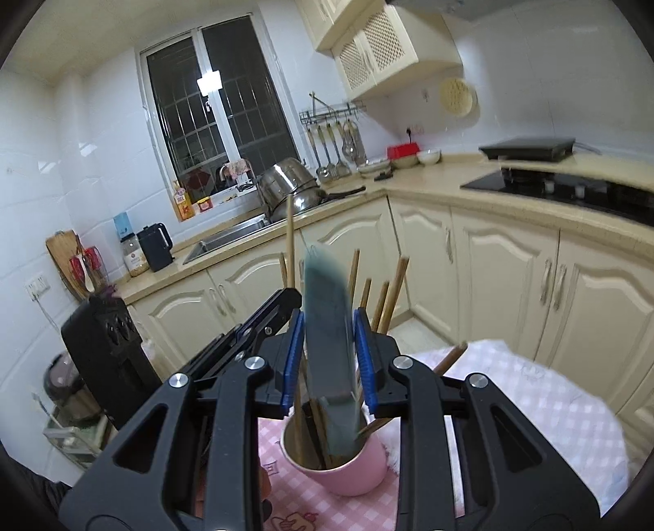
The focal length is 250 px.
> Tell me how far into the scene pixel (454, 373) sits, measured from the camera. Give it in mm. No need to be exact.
283 millimeters
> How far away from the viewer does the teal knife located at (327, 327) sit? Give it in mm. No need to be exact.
112 millimeters
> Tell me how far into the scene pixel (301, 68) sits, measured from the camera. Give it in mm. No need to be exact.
1357 millimeters
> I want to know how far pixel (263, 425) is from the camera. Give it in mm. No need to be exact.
296 millimeters
